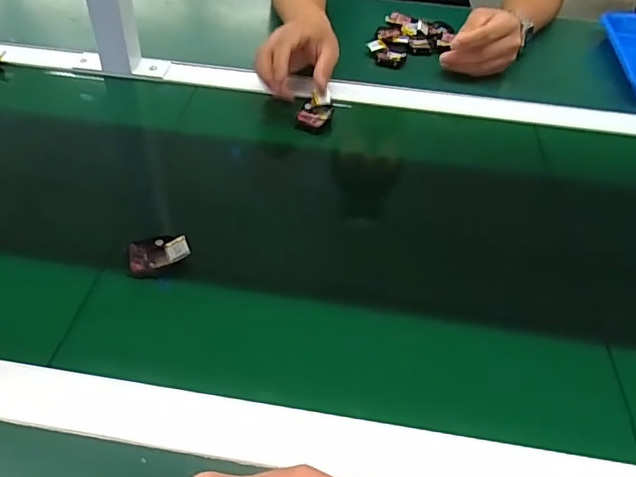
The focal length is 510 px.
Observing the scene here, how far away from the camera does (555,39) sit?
32.39 inches

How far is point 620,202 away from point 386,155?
53.3 cm

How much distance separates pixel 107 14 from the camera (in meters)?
0.567

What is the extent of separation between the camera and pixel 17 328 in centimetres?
43.9

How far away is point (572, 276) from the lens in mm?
1287

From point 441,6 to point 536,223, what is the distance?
0.609 metres

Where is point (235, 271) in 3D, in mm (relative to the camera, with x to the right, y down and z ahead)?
(-108, 43, 664)

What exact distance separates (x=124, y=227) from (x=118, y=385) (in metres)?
0.364

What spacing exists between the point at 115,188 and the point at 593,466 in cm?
65.1

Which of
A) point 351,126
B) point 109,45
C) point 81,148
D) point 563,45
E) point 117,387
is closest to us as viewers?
point 117,387

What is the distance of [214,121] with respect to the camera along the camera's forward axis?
24.12 inches

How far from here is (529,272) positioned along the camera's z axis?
1.326 meters

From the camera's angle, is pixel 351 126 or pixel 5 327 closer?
pixel 5 327

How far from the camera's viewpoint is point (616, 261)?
123.4 cm

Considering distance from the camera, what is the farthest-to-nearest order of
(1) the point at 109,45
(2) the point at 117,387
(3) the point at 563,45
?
(3) the point at 563,45
(1) the point at 109,45
(2) the point at 117,387

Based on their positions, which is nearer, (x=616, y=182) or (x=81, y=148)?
(x=81, y=148)

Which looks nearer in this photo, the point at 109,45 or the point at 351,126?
the point at 109,45

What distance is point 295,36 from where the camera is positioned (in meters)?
0.557

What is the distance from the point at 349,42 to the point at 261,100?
6.33 inches

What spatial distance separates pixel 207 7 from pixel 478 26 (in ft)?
1.370

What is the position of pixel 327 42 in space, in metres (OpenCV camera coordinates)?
(0.010, -0.229, 0.602)

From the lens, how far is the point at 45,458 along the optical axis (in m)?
0.314

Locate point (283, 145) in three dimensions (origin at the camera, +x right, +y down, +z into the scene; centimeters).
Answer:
(-4.4, -11.5, 63.5)
